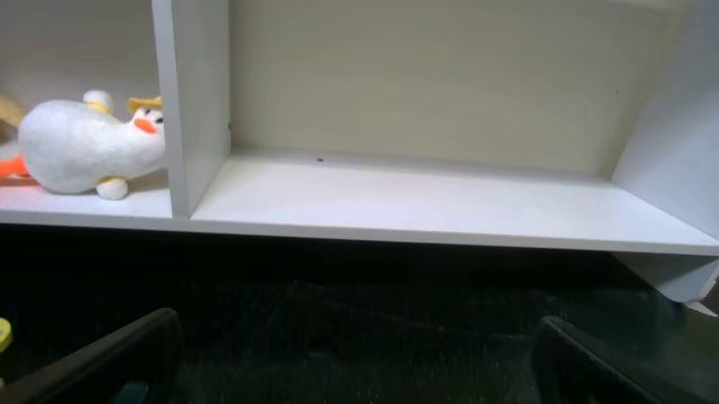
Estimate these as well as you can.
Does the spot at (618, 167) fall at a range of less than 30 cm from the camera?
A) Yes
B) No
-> B
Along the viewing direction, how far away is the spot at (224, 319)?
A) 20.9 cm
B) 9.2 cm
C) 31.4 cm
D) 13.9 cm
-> C
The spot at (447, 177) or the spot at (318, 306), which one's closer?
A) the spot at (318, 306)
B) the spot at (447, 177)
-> A
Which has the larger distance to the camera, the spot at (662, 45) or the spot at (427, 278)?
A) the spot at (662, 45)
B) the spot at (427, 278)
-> A
